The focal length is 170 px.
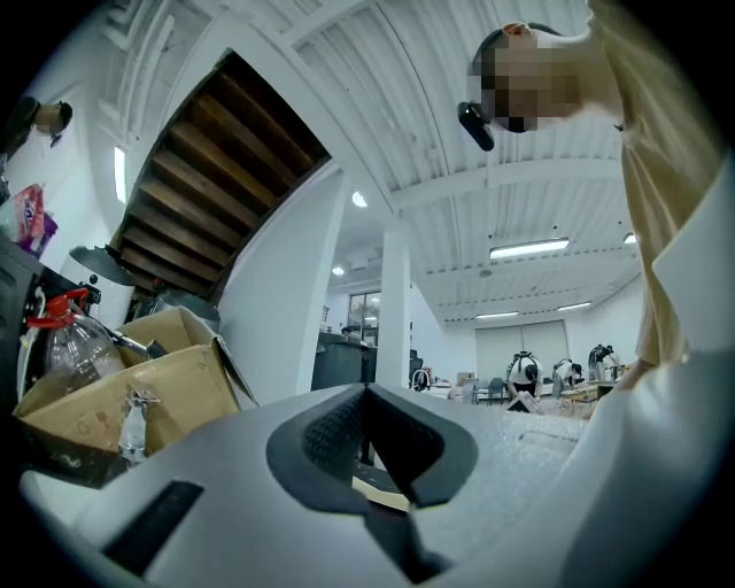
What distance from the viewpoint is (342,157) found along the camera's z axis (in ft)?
4.118

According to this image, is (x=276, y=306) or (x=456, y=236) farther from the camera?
(x=456, y=236)

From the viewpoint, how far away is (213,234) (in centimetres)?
134.9

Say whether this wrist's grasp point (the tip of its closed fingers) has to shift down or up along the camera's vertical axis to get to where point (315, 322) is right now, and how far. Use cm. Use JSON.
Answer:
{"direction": "down", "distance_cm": 9.0}

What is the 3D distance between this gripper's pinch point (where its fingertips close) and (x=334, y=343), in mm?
1061

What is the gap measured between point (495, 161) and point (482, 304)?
382.0 cm

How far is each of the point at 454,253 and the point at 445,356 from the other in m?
3.594

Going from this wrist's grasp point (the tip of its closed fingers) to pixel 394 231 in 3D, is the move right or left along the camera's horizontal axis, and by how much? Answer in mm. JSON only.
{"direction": "right", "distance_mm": 318}

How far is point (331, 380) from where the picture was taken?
1.043m

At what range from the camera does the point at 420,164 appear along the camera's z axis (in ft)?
4.808

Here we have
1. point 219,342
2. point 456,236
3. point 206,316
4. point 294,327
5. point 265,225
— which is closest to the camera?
point 219,342

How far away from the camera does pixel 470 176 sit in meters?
1.396

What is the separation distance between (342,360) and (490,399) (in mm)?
5918

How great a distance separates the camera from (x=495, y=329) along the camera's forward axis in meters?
4.794

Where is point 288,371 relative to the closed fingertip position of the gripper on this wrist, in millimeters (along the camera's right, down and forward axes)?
(-408, 333, 690)

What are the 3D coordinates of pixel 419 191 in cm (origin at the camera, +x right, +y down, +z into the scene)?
(55.5, -111.5, 165.2)

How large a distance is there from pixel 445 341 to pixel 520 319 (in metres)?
2.443

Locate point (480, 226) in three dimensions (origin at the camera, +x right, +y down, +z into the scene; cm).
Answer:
(156.7, -95.7, 207.8)

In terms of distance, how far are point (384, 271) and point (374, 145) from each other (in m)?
1.276

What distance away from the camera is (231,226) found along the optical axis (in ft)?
4.850

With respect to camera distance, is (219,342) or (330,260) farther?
(330,260)

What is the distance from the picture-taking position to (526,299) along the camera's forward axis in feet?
12.201

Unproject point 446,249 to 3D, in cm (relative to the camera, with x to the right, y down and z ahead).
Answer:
(129.0, -75.4, 266.8)

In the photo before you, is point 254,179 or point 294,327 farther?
point 254,179

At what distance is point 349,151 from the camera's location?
1195 millimetres

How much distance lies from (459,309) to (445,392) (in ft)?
8.534

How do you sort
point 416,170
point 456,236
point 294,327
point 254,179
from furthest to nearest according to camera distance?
point 456,236, point 416,170, point 254,179, point 294,327
